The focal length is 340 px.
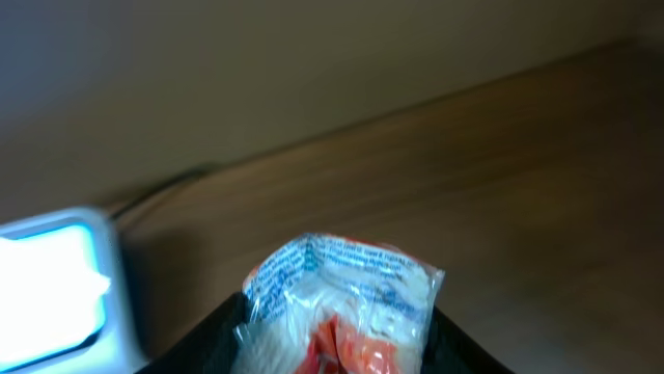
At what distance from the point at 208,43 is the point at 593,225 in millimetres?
414

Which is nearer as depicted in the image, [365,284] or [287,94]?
[365,284]

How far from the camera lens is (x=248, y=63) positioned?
27.6 centimetres

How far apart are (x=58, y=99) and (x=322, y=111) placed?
0.225 metres

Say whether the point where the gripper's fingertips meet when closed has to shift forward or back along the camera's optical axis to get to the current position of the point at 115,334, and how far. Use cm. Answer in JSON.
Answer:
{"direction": "forward", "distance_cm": 12.6}

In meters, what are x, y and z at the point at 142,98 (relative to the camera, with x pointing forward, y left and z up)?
(0.261, 0.145, 0.068)

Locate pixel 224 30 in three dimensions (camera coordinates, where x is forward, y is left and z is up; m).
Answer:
(0.245, 0.076, 0.113)

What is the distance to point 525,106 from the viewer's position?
1.466ft

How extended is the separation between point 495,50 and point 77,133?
445 millimetres

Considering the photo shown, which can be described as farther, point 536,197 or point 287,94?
point 536,197

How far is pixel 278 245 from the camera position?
12.78 inches

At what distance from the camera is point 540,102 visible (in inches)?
17.80

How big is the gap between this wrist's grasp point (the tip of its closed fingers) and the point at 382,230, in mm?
250

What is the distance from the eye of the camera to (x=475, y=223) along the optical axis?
348 millimetres

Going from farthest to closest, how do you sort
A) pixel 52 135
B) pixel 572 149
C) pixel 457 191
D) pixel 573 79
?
pixel 573 79
pixel 572 149
pixel 457 191
pixel 52 135

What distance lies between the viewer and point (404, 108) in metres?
0.426

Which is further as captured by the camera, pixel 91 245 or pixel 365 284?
pixel 91 245

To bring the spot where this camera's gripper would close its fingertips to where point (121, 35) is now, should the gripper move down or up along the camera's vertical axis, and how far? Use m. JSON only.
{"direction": "up", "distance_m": 0.133}

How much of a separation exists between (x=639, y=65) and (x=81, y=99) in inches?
28.12

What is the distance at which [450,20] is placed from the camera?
33.3 cm

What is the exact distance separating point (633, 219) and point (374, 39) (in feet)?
1.114

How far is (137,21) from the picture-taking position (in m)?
0.215

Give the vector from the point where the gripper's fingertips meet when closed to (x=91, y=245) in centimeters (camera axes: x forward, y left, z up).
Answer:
(13.7, 16.5, -0.7)

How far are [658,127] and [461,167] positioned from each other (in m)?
0.292

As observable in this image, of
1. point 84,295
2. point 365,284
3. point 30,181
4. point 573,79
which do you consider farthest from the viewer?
point 573,79

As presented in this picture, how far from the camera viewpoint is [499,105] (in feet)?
1.456

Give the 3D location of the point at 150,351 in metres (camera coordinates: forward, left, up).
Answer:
(0.271, 0.145, -0.135)
